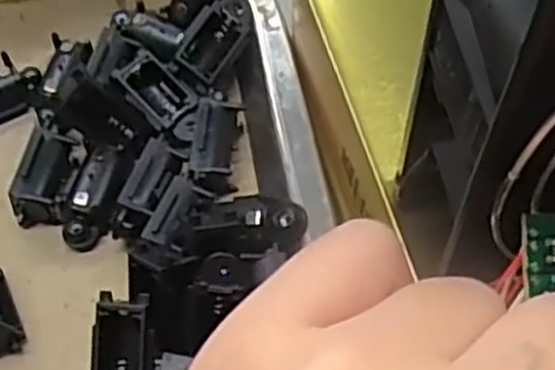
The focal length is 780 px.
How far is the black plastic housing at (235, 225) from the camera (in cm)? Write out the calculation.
Opposite edges: (188, 225), (308, 222)
Real span ≈ 3.6 cm
Apparent span = sqrt((308 - 188)^2 + (225 - 222)^2) = 120 px
Distance = focal length * real span / apparent span = 780 * 3.6 / 120 = 23.4 cm
